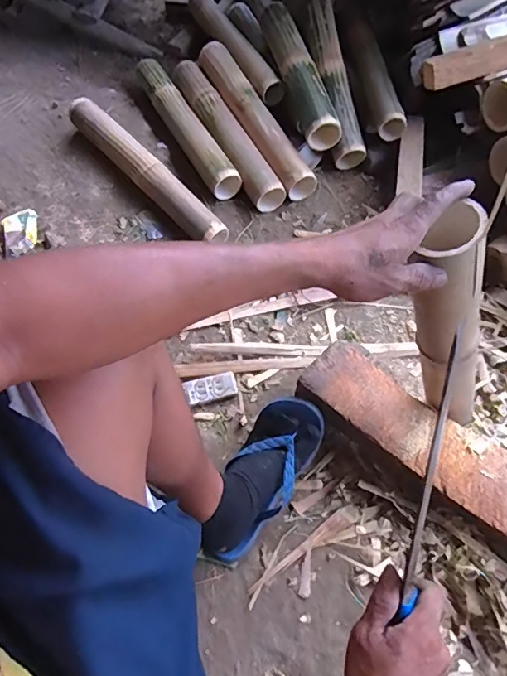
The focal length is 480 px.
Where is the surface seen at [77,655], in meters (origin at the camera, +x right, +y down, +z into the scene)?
(-0.122, 0.219, 0.331)

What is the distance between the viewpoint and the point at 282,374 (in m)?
0.863

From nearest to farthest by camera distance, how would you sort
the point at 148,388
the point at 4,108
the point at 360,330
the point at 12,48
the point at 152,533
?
1. the point at 152,533
2. the point at 148,388
3. the point at 360,330
4. the point at 4,108
5. the point at 12,48

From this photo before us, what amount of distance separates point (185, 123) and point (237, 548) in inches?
36.57

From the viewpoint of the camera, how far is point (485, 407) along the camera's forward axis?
2.694ft

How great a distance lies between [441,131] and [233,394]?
2.583 ft

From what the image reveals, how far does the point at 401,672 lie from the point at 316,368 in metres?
0.406

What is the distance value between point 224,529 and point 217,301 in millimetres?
450

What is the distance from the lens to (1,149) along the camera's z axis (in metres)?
1.140

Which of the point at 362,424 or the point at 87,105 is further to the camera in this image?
the point at 87,105

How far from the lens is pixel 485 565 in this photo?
64.8 cm

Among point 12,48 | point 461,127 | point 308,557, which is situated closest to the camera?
point 308,557

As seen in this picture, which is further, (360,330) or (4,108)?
(4,108)

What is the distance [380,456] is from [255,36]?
4.007 feet

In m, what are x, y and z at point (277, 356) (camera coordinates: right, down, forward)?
(0.043, 0.034, 0.878)

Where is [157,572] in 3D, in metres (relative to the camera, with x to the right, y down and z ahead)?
(-0.076, 0.186, 0.380)

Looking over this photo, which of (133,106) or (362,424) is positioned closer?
(362,424)

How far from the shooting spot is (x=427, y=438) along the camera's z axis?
0.691 metres

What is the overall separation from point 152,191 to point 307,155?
15.92 inches

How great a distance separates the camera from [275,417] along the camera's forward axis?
2.429 feet

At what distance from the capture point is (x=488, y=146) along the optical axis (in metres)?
1.059

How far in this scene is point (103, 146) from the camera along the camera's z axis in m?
1.076

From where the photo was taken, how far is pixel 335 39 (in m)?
1.182
